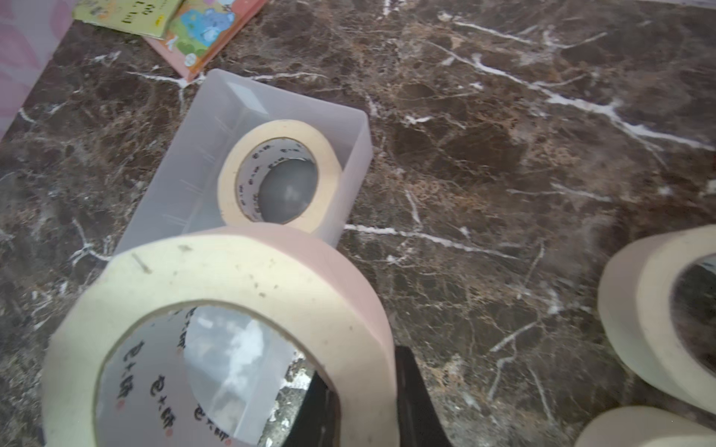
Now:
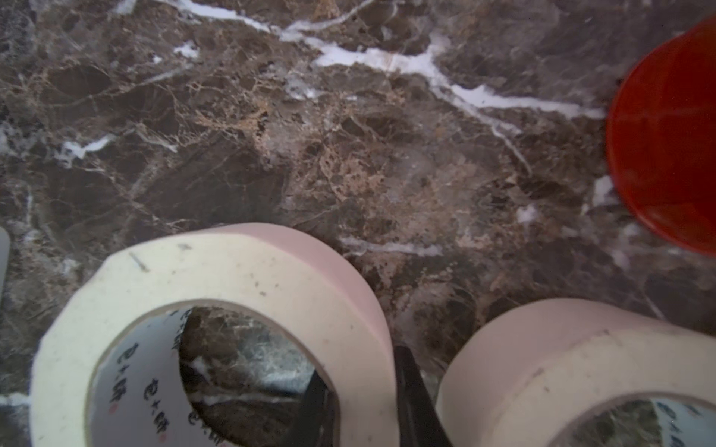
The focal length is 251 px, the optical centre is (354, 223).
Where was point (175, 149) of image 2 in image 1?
[464, 127]
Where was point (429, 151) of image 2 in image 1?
[608, 151]
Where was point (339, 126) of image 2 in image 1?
[556, 131]
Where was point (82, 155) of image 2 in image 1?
[414, 123]
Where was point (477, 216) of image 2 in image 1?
[633, 187]
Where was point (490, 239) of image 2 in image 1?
[641, 199]
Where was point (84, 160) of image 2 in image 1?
[415, 125]
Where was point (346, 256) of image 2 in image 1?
[554, 193]
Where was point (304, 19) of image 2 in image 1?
[541, 81]
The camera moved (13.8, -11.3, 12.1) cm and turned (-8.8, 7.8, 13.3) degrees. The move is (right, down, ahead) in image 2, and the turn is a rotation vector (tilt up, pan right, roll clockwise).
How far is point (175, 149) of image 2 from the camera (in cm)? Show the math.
Same point in image 1: (464, 127)
Lens distortion: small
With the camera's turn undone = (464, 127) rotated by (8.8, -7.8, -13.3) degrees = (403, 65)
Shift in x = 403 − 175 = 228 px
Pixels from centre = 403 − 354 = 49 px
Depth = (focal length × move right − pixels from centre × move ahead) ÷ shift = (251 × 13.8 − 49 × 12.1) ÷ 228 = (3463.8 − 592.9) ÷ 228 = 2870.9 ÷ 228 = 12.6 cm
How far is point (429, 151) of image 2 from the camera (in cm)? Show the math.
Same point in image 1: (608, 151)
Lens distortion: small
With the camera's turn undone = (608, 151) rotated by (8.8, -7.8, -13.3) degrees = (536, 67)
Shift in x = 536 − 429 = 107 px
Pixels from centre = 536 − 354 = 182 px
Depth = (focal length × move right − pixels from centre × move ahead) ÷ shift = (251 × 13.8 − 182 × 12.1) ÷ 107 = (3463.8 − 2202.2) ÷ 107 = 1261.6 ÷ 107 = 11.8 cm
